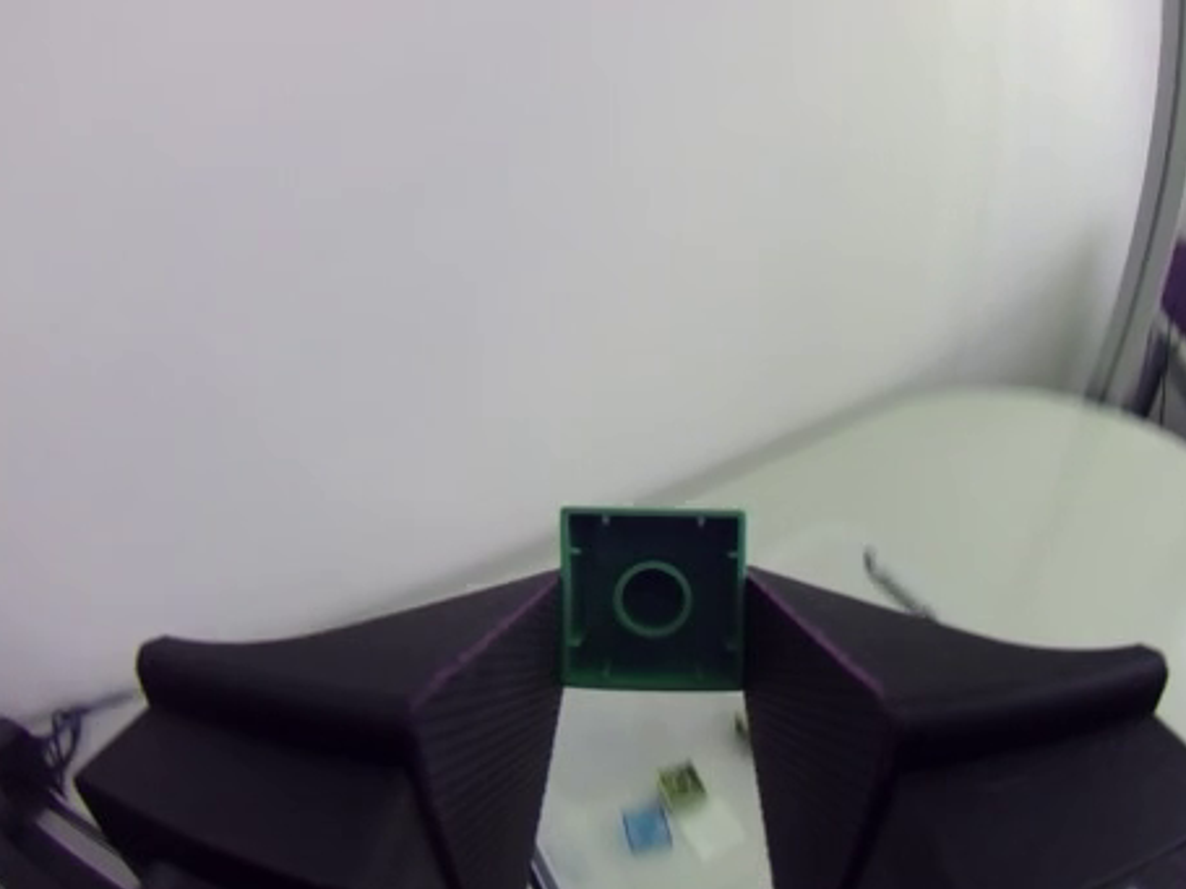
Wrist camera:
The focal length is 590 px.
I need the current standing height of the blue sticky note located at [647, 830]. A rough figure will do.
0.02 m

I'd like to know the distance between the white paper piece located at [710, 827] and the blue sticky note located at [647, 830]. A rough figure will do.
0.05 m

